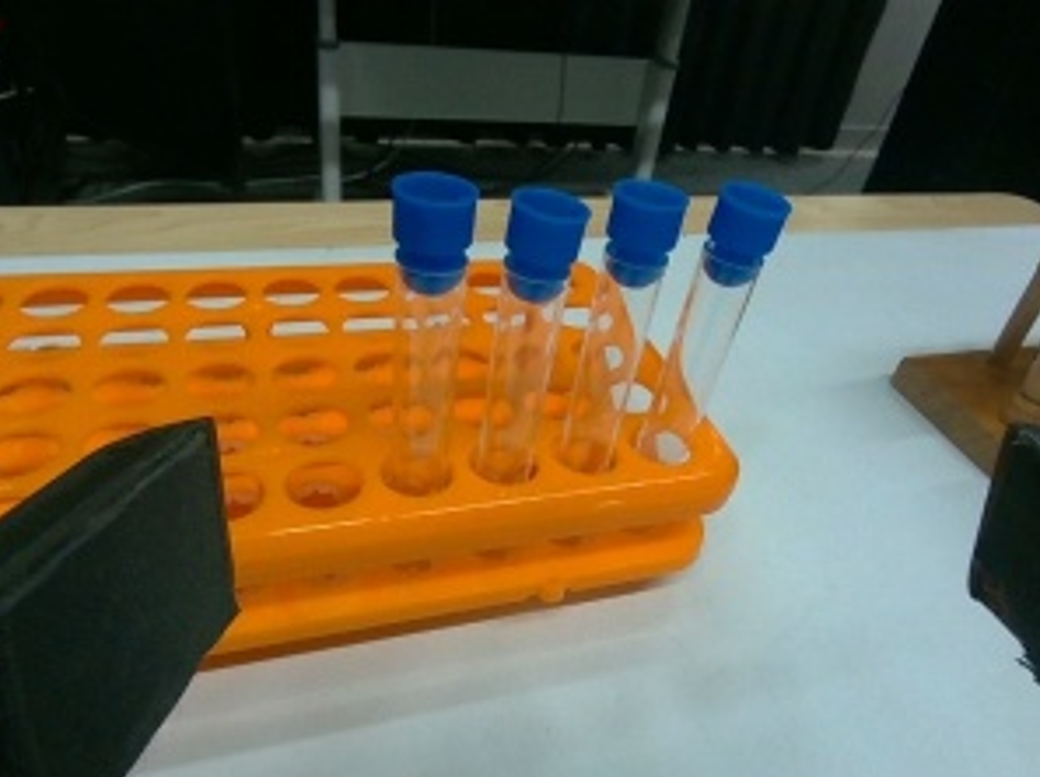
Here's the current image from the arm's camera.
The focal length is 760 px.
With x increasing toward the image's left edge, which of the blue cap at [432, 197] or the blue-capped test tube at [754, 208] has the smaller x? the blue-capped test tube
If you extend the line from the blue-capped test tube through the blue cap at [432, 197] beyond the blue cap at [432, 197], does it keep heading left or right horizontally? left
